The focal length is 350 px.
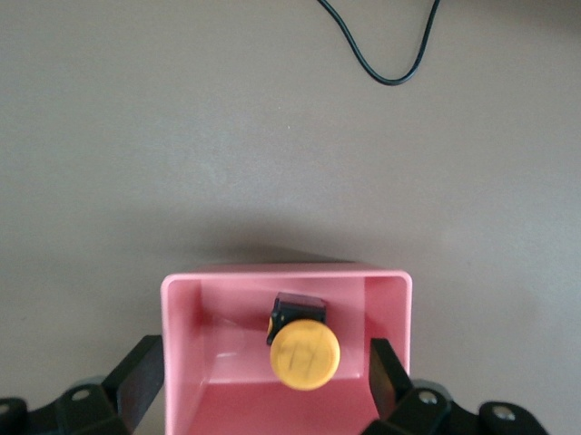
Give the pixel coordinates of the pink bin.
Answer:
[281,275]

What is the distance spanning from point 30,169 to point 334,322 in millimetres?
253

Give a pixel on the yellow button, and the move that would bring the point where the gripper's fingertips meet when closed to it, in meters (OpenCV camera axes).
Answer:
[304,353], offset (0.017, 0.014, 0.028)

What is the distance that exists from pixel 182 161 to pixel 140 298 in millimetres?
108

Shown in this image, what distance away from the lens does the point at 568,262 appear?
29.0 centimetres

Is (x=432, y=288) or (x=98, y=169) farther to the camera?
(x=432, y=288)

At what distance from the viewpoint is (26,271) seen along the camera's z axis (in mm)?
256

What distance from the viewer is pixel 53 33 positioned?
0.25 m

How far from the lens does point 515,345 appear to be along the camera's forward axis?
0.29 meters

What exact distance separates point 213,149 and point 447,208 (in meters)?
0.19

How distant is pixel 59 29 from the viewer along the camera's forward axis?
0.821 feet

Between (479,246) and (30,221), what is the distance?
0.34 metres

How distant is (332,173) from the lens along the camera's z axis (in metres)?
0.27

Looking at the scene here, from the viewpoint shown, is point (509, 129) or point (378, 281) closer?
point (378, 281)

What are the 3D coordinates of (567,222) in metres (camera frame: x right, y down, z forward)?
(0.228, 0.003, 0.288)

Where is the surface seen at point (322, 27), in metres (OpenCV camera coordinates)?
(0.023, -0.146, 0.265)

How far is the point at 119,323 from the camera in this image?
0.26 metres

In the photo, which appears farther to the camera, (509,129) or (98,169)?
(509,129)

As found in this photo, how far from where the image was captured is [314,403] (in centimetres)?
25.0
